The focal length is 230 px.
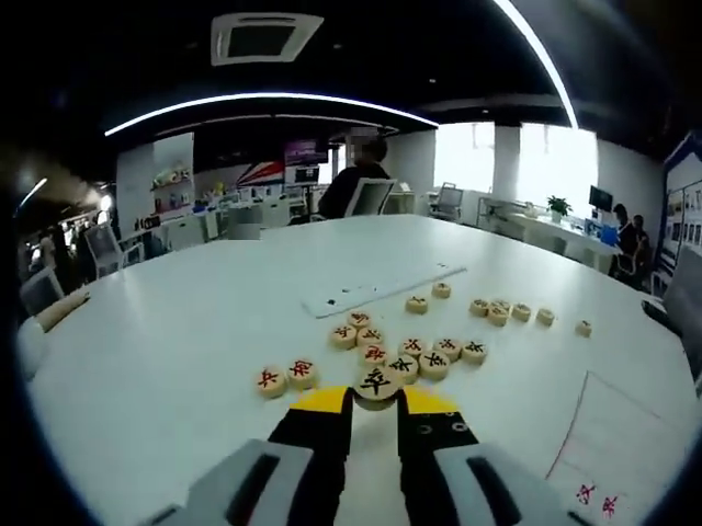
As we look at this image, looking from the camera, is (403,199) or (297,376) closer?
(297,376)

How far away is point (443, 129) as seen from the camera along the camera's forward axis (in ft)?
14.75

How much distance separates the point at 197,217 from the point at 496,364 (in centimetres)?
319.2

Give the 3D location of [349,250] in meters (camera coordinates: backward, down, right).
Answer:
(-0.501, -0.072, -0.038)

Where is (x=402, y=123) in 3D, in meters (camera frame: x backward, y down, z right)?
(-4.912, -4.145, 0.904)

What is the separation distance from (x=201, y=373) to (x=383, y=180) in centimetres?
162.4

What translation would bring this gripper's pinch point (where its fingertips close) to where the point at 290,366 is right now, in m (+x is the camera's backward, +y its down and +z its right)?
(-0.050, 0.018, -0.061)

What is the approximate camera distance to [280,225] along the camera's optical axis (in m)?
2.70

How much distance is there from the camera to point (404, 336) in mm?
232

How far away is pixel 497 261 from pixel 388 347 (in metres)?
0.38

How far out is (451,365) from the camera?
0.625ft

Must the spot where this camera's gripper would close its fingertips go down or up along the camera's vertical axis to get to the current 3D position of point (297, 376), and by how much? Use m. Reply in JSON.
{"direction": "down", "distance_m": 0.022}

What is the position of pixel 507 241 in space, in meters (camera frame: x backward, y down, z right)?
(-0.649, -0.136, 0.457)

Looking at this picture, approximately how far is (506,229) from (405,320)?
4.48m

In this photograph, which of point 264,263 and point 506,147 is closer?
point 264,263

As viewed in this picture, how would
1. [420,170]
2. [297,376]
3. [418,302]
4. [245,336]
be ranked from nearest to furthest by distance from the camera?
[297,376] < [245,336] < [418,302] < [420,170]

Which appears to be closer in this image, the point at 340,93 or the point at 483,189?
the point at 340,93

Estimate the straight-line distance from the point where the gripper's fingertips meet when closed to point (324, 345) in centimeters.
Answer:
10.2

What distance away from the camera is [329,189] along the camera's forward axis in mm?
1525

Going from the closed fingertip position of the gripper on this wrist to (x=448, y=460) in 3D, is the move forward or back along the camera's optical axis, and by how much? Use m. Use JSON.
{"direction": "back", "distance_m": 0.075}

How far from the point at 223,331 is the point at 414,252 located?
39.6cm

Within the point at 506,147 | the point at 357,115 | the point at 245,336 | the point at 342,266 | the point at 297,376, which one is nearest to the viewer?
the point at 297,376

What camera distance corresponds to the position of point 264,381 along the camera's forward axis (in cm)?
15.7

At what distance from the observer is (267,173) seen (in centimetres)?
467.0

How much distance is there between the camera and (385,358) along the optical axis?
18.7 cm

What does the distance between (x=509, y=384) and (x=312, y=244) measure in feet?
1.64

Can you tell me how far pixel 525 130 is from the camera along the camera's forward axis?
118.57 inches
